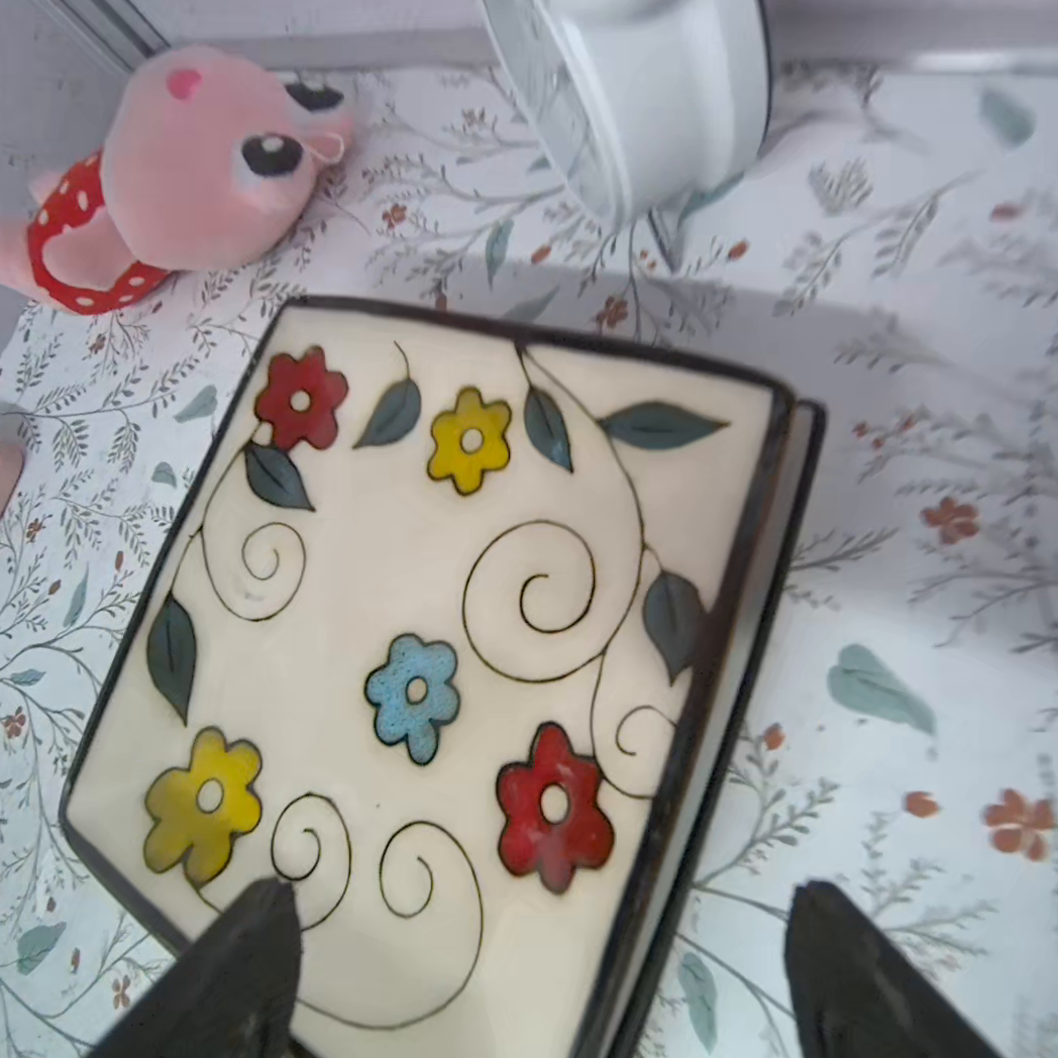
1. Scanning the photo from its left edge to its right, does the centre come after or before the pink plush toy?
a. before
b. after
b
2. Which way, right or left, should the robot turn its wrist to bring the pink plush toy to the middle of the picture?
a. left
b. right
a
